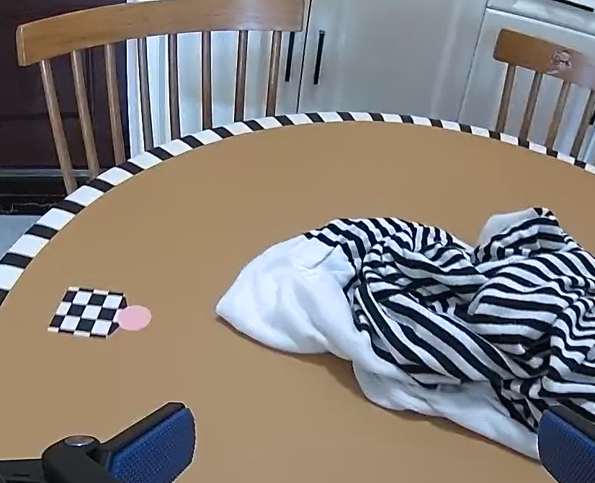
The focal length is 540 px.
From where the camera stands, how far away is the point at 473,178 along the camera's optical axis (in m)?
0.603

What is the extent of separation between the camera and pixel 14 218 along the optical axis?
1.607 m

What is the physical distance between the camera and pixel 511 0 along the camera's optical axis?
1.203 metres

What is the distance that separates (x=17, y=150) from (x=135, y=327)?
6.396 feet

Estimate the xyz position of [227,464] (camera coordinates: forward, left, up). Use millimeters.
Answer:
(303, 45, -133)

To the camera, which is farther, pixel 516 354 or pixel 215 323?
pixel 215 323

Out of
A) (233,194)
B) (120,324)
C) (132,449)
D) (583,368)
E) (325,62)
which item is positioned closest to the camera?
(132,449)

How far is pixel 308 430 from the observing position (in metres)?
0.329

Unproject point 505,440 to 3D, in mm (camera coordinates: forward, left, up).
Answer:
(328, -139, -135)

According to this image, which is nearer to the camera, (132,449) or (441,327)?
(132,449)

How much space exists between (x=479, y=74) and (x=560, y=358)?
120.8 cm

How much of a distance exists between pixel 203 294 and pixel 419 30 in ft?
3.631

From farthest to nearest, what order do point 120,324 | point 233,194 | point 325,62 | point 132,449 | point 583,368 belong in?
point 325,62 > point 233,194 > point 120,324 > point 583,368 > point 132,449

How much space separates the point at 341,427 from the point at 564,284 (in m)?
0.181

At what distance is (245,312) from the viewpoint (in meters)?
0.387

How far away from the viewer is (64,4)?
1689mm

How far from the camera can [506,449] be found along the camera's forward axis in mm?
329

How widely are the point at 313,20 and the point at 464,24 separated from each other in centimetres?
38.2

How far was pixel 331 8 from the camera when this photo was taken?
1247mm

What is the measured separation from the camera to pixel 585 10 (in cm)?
119.5

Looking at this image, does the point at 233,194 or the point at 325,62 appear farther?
the point at 325,62

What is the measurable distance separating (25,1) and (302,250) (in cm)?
187.4

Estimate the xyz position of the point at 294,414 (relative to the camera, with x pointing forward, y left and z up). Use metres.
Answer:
(0.336, 0.004, -0.112)
